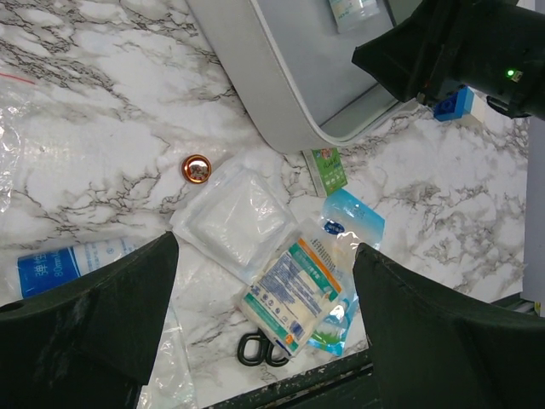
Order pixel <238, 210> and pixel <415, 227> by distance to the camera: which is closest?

pixel <238, 210>

